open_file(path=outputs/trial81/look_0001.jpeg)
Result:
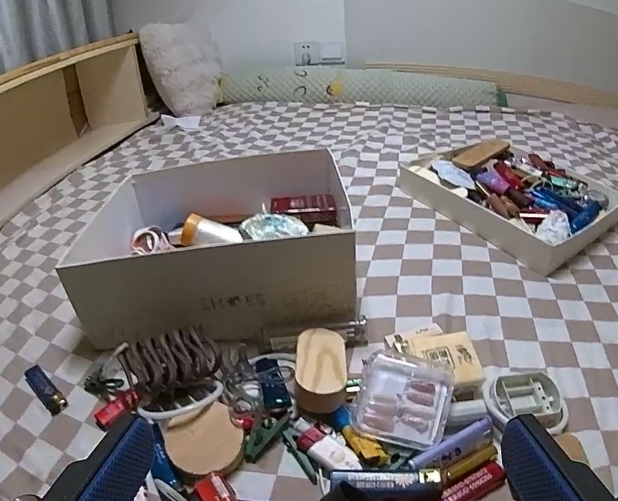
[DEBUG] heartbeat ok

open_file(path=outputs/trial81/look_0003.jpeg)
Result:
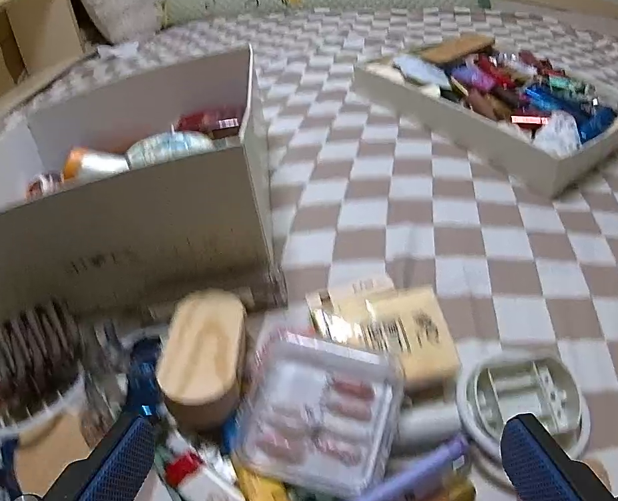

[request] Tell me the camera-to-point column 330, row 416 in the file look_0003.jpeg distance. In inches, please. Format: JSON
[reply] {"result_in": 7.3}
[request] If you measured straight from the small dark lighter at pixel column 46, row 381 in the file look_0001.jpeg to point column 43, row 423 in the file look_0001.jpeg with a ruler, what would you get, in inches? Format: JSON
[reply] {"result_in": 2.1}
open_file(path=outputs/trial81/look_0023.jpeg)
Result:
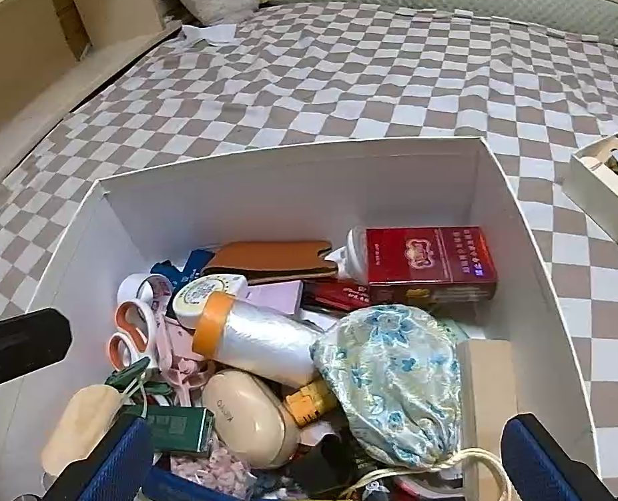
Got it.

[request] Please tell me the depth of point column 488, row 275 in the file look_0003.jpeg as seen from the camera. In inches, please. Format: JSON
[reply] {"result_in": 10.7}
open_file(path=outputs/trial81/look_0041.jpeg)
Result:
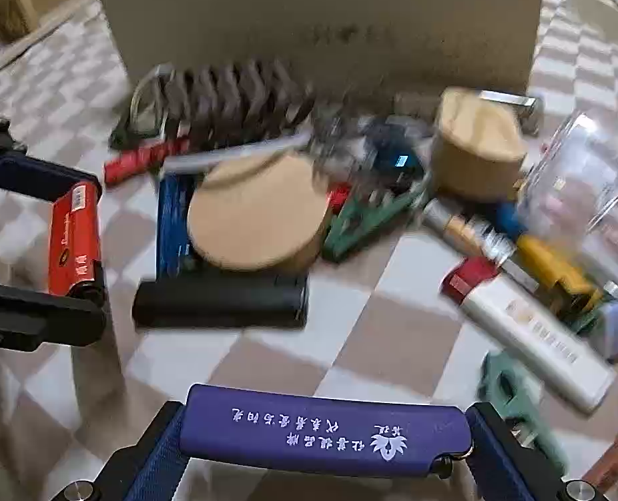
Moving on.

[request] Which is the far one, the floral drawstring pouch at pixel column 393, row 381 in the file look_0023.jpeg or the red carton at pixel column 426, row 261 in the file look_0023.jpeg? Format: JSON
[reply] {"result": "red carton"}
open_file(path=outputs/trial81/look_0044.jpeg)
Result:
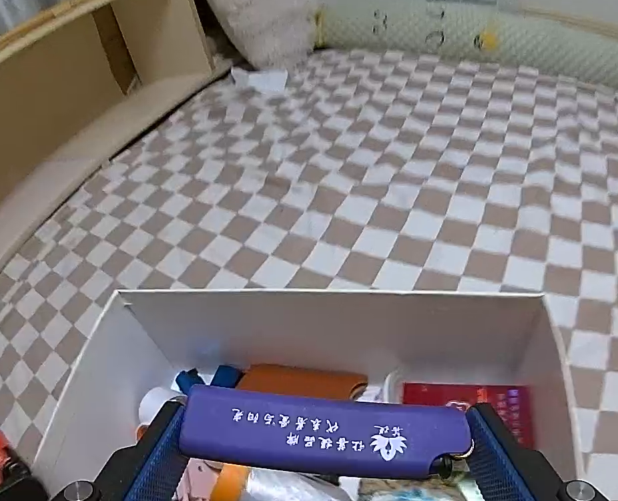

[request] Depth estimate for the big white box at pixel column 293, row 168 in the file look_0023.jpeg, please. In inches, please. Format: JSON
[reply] {"result_in": 11.8}
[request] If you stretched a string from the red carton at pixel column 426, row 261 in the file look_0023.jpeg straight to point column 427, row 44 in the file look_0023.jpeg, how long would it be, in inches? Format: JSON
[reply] {"result_in": 21.5}
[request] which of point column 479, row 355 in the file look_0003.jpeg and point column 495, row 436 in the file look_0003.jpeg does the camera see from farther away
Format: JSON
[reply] {"result": "point column 479, row 355 in the file look_0003.jpeg"}
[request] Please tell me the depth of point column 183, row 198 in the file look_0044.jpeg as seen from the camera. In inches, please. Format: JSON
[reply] {"result_in": 21.5}
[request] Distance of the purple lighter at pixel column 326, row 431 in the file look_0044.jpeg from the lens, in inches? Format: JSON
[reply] {"result_in": 3.9}
